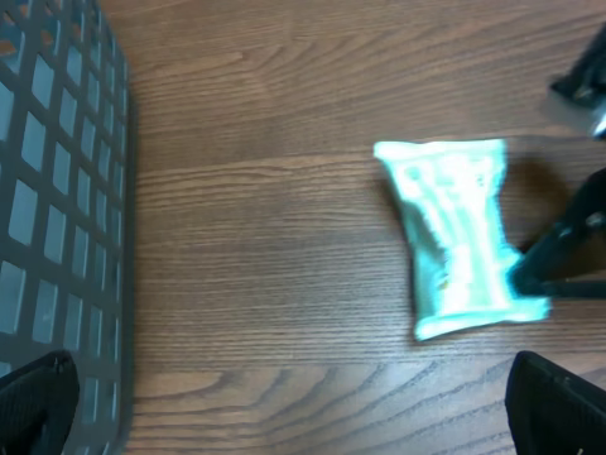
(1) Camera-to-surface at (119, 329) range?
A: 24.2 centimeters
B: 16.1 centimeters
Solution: A
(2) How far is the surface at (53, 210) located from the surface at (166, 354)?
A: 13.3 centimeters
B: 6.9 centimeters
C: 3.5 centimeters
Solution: A
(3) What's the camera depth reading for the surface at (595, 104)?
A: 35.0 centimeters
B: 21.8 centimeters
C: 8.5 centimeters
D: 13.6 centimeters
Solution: B
